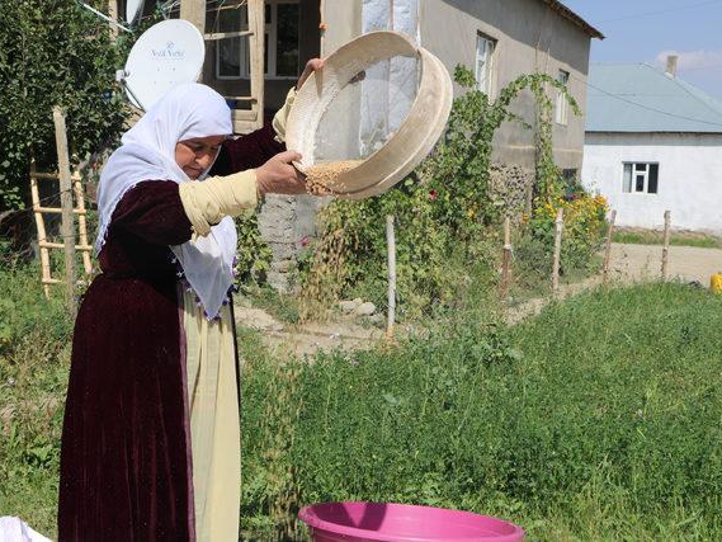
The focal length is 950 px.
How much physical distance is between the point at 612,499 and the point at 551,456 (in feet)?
1.01

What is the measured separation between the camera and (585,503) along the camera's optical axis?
156 inches

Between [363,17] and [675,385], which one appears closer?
[675,385]

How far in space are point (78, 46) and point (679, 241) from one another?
1840 cm

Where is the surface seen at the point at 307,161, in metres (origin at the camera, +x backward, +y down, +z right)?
(-2.84, -0.33, -0.16)

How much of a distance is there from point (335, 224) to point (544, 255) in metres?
3.80

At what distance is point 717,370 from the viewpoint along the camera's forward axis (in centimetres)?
613

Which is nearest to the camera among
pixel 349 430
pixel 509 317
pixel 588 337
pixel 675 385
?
pixel 349 430

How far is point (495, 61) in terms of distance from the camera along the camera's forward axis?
1403 cm

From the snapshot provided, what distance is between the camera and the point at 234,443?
2.82 metres

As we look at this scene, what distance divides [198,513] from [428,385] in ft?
7.94

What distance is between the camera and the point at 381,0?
408 inches

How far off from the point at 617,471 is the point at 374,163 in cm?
221

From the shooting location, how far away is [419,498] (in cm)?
398

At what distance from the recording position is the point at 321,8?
987 centimetres

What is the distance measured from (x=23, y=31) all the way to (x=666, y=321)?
20.4ft

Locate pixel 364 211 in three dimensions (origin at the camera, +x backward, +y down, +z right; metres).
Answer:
(-9.56, -0.60, 0.04)

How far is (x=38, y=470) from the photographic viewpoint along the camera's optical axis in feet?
14.4

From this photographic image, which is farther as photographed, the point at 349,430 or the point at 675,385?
the point at 675,385

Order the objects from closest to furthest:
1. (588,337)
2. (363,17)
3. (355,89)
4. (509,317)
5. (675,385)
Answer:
(355,89)
(675,385)
(588,337)
(509,317)
(363,17)

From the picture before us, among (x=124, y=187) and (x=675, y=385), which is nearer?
(x=124, y=187)

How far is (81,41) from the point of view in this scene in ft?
30.0

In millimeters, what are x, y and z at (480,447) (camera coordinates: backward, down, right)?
(-4169, 775, 524)
